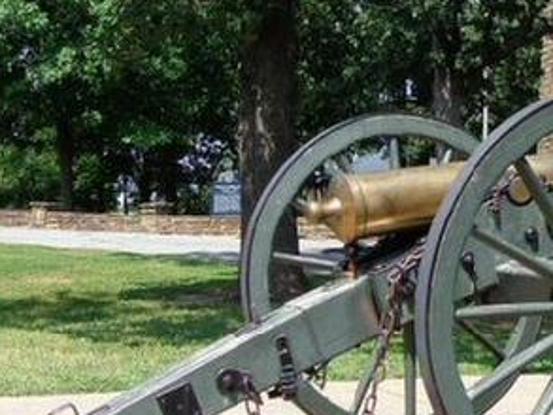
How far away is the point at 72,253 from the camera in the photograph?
25.5m

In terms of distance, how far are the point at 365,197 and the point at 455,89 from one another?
22.4 meters

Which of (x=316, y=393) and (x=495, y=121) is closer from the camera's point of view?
(x=316, y=393)

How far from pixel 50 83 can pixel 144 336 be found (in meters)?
27.1

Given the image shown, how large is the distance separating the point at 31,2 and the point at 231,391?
33.8 m

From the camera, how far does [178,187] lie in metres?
51.3

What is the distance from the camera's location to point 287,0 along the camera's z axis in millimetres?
14229

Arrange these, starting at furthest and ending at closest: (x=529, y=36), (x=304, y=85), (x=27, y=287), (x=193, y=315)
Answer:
(x=304, y=85) > (x=529, y=36) > (x=27, y=287) > (x=193, y=315)

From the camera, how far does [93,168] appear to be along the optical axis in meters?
50.9

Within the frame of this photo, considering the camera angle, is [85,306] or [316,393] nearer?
[316,393]

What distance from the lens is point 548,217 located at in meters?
5.03

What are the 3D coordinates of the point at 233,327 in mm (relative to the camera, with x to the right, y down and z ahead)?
(-398, 1104, 12549)

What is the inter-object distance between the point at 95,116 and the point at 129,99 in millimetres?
1417

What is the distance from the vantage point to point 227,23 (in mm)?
14713

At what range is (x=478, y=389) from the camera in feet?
15.7

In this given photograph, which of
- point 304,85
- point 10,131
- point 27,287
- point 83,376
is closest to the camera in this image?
point 83,376

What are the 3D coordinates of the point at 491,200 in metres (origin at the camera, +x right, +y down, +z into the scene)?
(0.87, -0.03, 5.45)

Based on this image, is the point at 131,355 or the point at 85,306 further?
the point at 85,306

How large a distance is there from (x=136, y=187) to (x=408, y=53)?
23557 mm

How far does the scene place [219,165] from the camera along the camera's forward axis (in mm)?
51520

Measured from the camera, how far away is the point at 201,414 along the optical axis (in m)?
5.10

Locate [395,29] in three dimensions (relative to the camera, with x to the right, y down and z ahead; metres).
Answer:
(2.54, -3.82, 28.95)

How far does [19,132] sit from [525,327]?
4055cm
